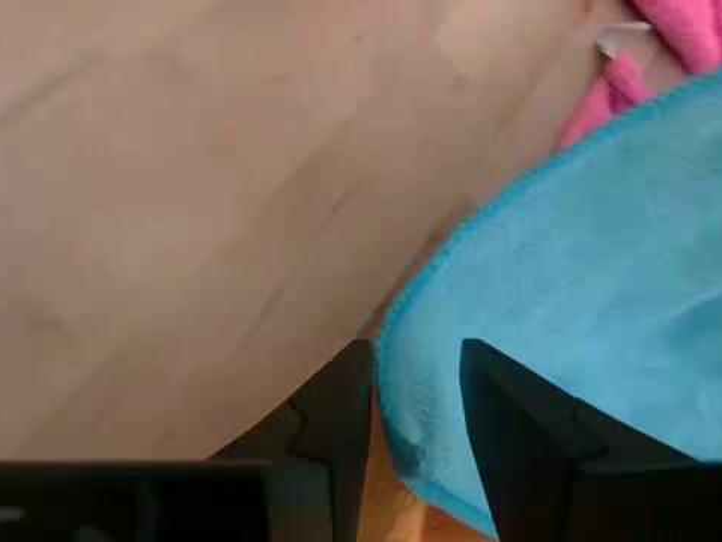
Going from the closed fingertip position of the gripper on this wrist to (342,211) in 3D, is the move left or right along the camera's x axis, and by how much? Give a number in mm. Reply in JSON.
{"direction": "left", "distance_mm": 20}

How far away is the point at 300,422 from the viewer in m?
0.07

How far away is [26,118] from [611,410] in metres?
0.20

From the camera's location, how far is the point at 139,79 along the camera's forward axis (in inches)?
4.75

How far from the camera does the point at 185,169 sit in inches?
4.87

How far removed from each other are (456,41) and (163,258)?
13.4cm

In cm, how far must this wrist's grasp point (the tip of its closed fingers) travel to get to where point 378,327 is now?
4.0

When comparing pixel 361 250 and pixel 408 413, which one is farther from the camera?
pixel 361 250

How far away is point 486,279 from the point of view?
0.12 metres

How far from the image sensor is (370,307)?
0.15 metres

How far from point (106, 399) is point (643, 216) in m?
0.14

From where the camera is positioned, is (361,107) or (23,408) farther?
(361,107)

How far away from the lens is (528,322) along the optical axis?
14.9 centimetres

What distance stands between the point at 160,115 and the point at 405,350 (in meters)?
0.08

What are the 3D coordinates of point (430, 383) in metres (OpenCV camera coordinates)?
(0.016, 0.026, 0.113)

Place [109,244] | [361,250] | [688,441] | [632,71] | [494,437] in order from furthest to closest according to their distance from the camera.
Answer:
1. [632,71]
2. [688,441]
3. [361,250]
4. [109,244]
5. [494,437]

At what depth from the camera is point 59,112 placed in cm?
11.1

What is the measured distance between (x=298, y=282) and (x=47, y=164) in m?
0.06

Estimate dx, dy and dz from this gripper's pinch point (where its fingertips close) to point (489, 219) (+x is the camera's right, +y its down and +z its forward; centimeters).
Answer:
(1.5, -3.1, 0.3)

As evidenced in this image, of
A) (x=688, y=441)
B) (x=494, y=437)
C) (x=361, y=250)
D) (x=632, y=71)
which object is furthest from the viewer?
(x=632, y=71)

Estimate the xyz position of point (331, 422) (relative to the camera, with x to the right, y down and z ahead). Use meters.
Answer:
(-0.004, 0.021, 0.068)

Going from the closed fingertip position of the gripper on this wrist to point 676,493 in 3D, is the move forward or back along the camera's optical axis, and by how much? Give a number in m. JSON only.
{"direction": "back", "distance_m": 0.066}

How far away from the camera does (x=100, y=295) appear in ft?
0.36

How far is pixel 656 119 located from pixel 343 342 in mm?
95

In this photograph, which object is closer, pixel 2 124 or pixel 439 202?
pixel 2 124

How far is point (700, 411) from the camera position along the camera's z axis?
18.6cm

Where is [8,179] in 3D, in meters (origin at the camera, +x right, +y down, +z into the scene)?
(-0.074, -0.019, 0.104)
